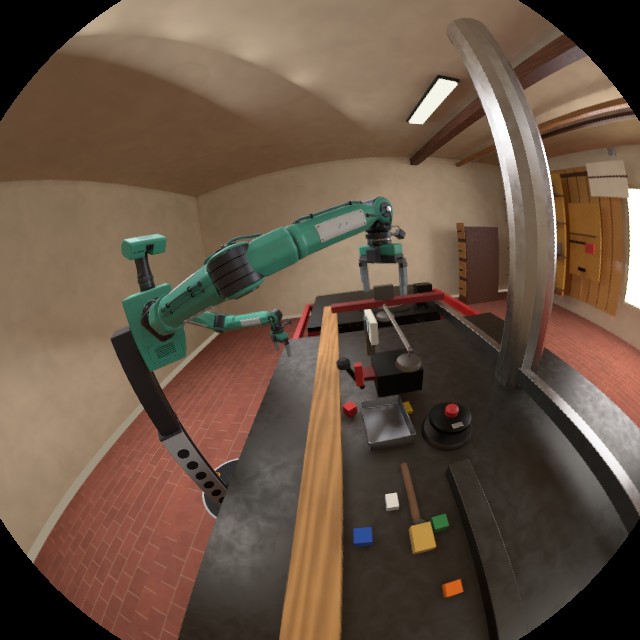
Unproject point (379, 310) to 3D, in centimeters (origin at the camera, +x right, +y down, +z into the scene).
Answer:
(60.9, -9.7, 226.8)

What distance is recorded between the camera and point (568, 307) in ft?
9.425

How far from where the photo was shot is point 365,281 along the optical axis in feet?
2.052

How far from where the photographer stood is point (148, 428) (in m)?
2.054

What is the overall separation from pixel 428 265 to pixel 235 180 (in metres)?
4.900

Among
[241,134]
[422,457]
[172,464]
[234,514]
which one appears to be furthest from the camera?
[241,134]

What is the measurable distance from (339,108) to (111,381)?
15.580 ft

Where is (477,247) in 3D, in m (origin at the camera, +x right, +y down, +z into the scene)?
(3.325, -1.530, 3.819)

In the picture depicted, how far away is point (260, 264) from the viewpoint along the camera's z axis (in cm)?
40.3

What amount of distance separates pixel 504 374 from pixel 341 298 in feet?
7.400

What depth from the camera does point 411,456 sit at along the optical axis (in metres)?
0.707

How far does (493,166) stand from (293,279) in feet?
20.230

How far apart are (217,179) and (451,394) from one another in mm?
5253

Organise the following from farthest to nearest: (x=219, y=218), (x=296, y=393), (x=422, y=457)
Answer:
(x=219, y=218) → (x=296, y=393) → (x=422, y=457)

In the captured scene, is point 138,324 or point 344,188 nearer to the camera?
point 138,324

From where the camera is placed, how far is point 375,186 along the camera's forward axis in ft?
14.113

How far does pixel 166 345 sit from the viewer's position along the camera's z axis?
2.334 feet

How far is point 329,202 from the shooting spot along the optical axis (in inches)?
177.17

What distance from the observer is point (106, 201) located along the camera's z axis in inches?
78.10

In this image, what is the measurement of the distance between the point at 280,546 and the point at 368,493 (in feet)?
1.131

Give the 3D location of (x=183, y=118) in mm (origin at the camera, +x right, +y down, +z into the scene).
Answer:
(-1519, -2243, 1474)

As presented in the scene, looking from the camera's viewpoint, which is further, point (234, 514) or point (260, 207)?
point (260, 207)

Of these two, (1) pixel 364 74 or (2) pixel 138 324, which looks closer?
(2) pixel 138 324
